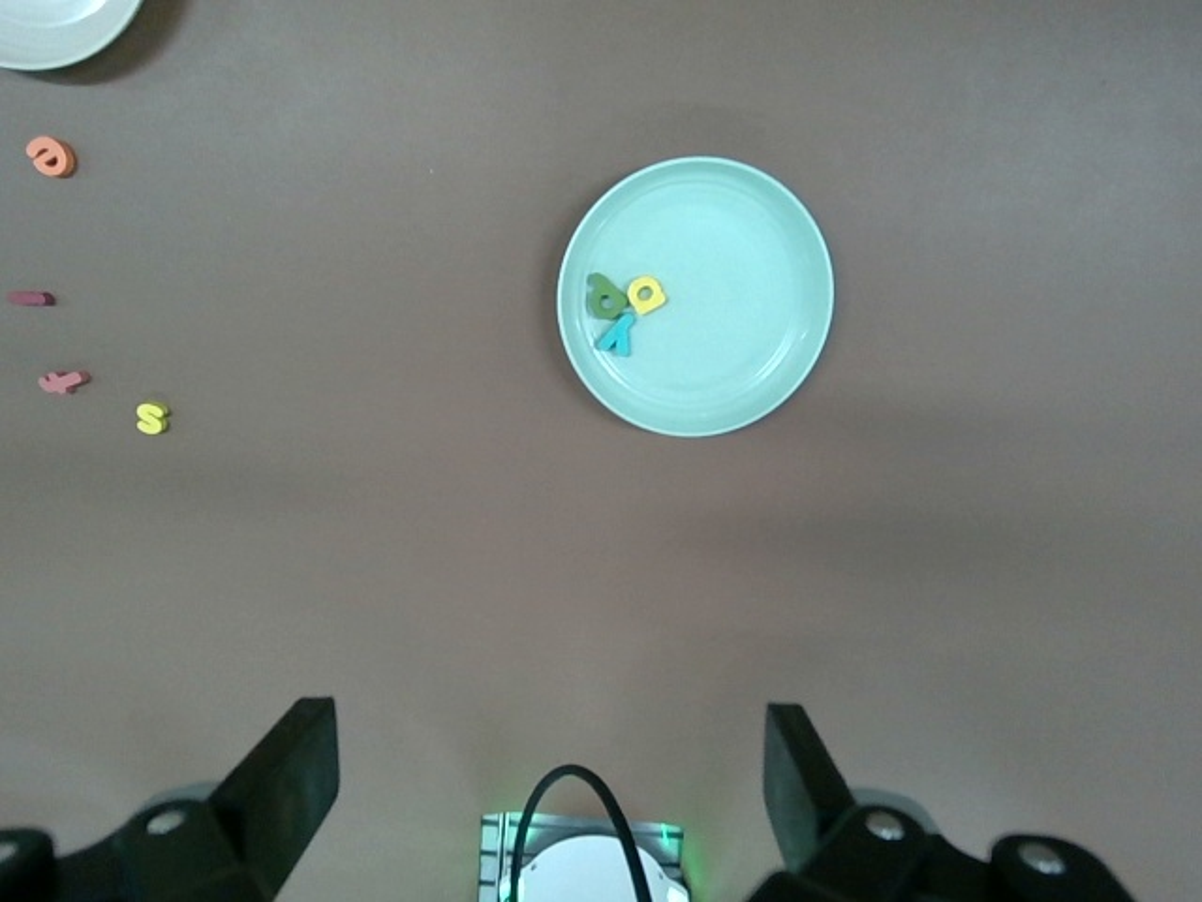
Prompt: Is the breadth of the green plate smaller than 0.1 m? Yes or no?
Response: No

